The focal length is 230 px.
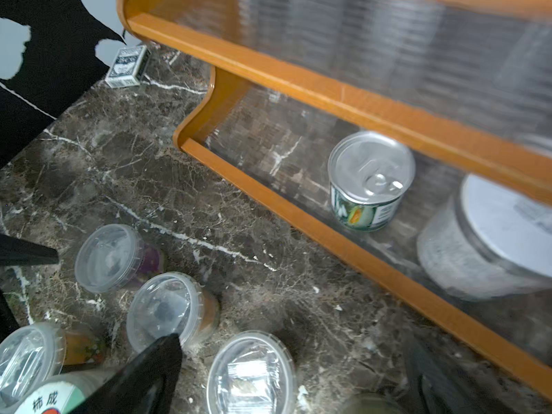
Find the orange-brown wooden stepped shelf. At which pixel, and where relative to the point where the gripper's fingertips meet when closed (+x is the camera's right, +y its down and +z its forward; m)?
[319, 233], offset (0.042, -0.026, 0.158)

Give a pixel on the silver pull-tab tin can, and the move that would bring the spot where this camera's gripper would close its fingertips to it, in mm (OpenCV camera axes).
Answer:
[372, 183], offset (79, -72, 108)

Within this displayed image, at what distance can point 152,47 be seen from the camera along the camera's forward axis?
1.751ft

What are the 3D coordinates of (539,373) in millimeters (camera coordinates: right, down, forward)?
(205, 120, 164)

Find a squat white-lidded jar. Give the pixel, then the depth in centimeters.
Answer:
(517, 236), 12.4 centimeters

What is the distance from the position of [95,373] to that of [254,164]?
0.868 ft

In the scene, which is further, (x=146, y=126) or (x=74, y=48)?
(x=74, y=48)

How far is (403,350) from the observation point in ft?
0.689

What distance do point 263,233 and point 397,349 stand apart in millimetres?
181

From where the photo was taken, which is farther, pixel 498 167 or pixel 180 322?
pixel 180 322

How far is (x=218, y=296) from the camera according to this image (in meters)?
0.274

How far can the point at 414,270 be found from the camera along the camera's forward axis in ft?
0.762

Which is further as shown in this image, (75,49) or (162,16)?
(75,49)

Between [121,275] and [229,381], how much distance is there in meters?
0.146

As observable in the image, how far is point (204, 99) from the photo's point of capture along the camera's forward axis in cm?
35.6

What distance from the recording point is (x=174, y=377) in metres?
0.092

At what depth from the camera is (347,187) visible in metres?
0.206

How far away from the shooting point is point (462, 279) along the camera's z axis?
0.548 ft

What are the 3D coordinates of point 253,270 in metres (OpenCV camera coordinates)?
(-0.026, 0.071, 0.276)

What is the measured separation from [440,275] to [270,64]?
20.9cm
